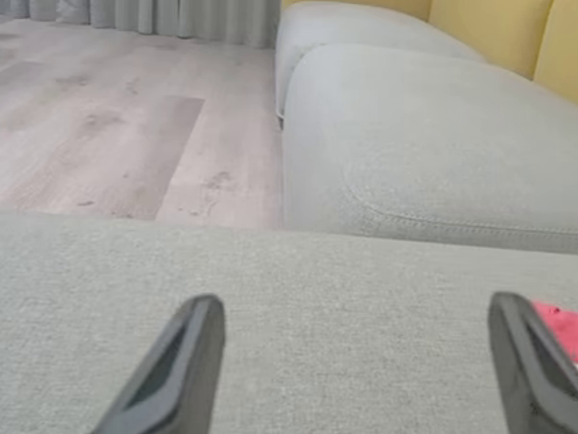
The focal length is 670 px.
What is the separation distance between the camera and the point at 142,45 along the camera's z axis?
10.849ft

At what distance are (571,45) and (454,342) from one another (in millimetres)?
1327

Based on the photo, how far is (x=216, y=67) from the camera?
3.008 meters

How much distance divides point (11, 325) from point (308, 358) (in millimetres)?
145

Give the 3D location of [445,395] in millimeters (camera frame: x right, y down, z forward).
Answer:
(72, 82, 294)

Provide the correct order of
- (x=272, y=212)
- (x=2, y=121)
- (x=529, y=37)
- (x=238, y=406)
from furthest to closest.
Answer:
1. (x=2, y=121)
2. (x=529, y=37)
3. (x=272, y=212)
4. (x=238, y=406)

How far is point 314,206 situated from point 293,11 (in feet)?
6.138

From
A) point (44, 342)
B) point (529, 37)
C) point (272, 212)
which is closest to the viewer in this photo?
point (44, 342)

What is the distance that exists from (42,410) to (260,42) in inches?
142.06

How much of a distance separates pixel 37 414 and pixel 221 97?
7.578 ft

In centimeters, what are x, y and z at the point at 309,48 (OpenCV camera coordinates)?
(5.6, -42.7, 171.9)

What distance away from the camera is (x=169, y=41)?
3.553m

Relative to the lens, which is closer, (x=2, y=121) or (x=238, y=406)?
(x=238, y=406)

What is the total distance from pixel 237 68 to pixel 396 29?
1.201 m

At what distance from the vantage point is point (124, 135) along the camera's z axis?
6.324 ft

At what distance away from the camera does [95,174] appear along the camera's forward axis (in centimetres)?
161.0

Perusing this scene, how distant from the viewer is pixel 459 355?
0.324 m

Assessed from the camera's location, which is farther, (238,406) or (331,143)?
(331,143)

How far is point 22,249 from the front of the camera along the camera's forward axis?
41.6cm

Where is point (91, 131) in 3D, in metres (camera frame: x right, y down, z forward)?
(-0.547, -0.238, 1.941)

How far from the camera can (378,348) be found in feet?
1.067

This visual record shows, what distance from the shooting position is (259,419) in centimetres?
27.3

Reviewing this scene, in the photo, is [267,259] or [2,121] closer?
[267,259]
